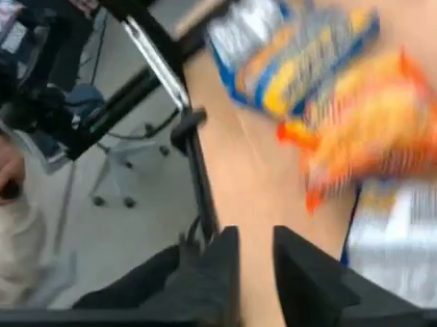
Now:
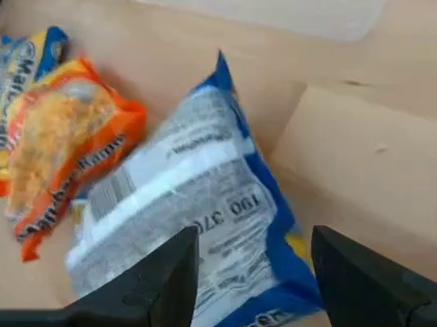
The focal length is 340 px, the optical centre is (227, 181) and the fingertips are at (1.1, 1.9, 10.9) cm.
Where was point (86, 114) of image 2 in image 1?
[418, 123]
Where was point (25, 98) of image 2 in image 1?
[361, 83]
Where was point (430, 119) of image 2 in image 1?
out of view
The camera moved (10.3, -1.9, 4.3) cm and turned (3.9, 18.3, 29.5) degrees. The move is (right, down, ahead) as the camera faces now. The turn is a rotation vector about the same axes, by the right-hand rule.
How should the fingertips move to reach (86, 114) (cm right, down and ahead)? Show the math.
In image 1: (418, 123)
Lens distortion: small
Corrected for the turn = (418, 123) rotated by (-3.9, -18.3, -29.5) degrees = (256, 99)
Disparity in x = 256 - 86 = 170 px
Pixels from centre = 256 - 227 = 29 px
Depth = (focal length * move right - pixels from centre * move ahead) / disparity = (340 * 10.3 - 29 * 4.3) / 170 = (3502 - 124.7) / 170 = 3377.3 / 170 = 19.9 cm
Right of the camera = (x - centre x) * depth / focal length = (86 - 227) * 19.9 / 340 = -8.3 cm
Down from the camera = (y - centre y) * depth / focal length = (114 - 181) * 19.9 / 340 = -3.9 cm
From the fingertips = (right, down, depth) - fingertips = (-8.3, -3.9, 19.9) - (1.1, 1.9, 10.9) = (-9.4, -5.8, 9.0) cm
Between the fingers? no
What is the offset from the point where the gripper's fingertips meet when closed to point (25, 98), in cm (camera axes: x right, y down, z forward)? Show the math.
In image 1: (361, 83)
Lens distortion: small
Corrected for the turn = (361, 83) rotated by (-3.9, -18.3, -29.5) degrees = (195, 88)
Disparity in x = 195 - 25 = 170 px
Pixels from centre = 195 - 227 = -32 px
Depth = (focal length * move right - pixels from centre * move ahead) / disparity = (340 * 10.3 - (-32) * 4.3) / 170 = (3502 - (-137.6)) / 170 = 3639.6 / 170 = 21.4 cm
Right of the camera = (x - centre x) * depth / focal length = (25 - 227) * 21.4 / 340 = -12.7 cm
Down from the camera = (y - centre y) * depth / focal length = (98 - 181) * 21.4 / 340 = -5.2 cm
From the fingertips = (right, down, depth) - fingertips = (-12.7, -5.2, 21.4) - (1.1, 1.9, 10.9) = (-13.8, -7.1, 10.5) cm
Between the fingers? no
